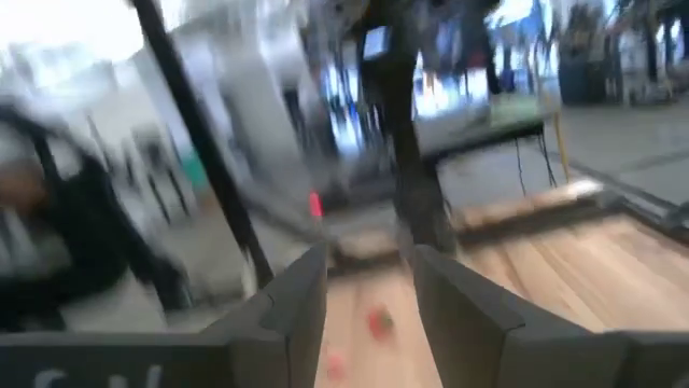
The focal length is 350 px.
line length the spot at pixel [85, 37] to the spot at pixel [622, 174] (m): 4.15
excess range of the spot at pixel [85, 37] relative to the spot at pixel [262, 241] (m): 1.85
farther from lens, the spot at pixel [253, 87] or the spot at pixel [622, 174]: spot at pixel [253, 87]
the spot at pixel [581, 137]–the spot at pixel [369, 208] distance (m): 3.47
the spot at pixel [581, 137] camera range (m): 3.52
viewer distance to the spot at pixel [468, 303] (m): 0.07
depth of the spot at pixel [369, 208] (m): 1.05
